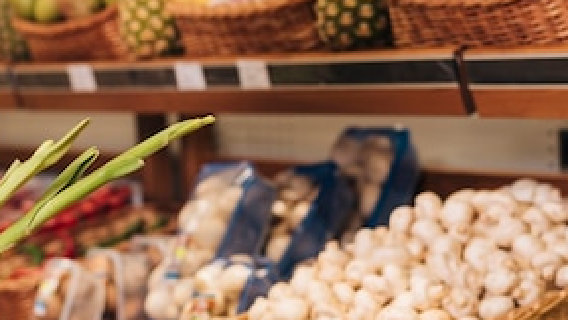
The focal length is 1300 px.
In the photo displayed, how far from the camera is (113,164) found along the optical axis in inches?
52.4

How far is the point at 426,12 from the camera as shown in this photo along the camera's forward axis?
2.38m

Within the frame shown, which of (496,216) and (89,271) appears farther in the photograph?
(89,271)

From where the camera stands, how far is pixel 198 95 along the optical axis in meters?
2.86

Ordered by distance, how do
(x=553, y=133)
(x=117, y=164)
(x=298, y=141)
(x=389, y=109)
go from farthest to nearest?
(x=298, y=141) → (x=553, y=133) → (x=389, y=109) → (x=117, y=164)

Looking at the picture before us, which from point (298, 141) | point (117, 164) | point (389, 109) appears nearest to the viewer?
point (117, 164)

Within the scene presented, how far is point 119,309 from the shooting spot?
121 inches

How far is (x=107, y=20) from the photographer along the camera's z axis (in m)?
3.18

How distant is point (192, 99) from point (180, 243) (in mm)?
400

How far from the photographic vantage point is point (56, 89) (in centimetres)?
328

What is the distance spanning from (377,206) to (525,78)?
850mm

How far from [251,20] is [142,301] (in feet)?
2.69

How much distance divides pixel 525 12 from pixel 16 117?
274cm

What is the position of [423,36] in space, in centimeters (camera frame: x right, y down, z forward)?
(26, -23, 243)

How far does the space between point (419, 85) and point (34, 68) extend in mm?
1304

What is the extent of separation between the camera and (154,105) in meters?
2.98

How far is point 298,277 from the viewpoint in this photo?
8.45 feet

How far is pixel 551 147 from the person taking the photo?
2.92 meters

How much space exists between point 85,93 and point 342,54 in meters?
0.90

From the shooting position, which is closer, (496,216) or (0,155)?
(496,216)

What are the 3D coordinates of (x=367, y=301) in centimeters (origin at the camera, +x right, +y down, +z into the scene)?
(15, 26, 238)

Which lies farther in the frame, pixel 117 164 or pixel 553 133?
pixel 553 133

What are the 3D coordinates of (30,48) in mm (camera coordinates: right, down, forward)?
(-673, -296, 3441)
